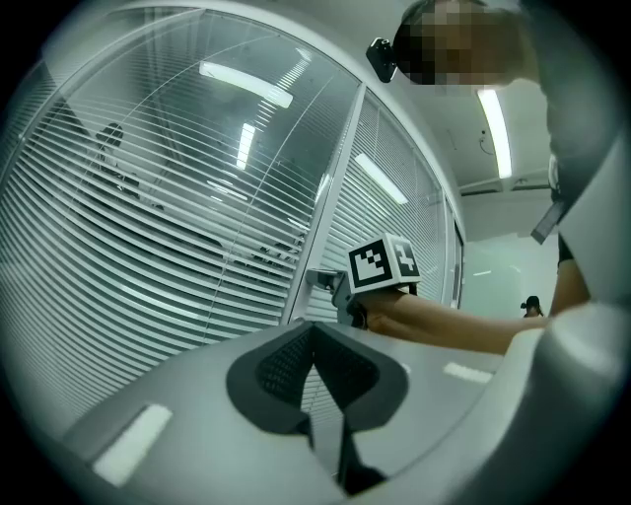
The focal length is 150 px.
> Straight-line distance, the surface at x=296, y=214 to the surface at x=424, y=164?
Around 116.7 cm.
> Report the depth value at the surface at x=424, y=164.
About 88.5 cm.
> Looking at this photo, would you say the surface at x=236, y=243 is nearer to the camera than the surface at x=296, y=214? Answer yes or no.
Yes
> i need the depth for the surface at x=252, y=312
Depth: 29.2 cm.
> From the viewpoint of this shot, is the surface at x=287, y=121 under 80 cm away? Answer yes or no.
Yes
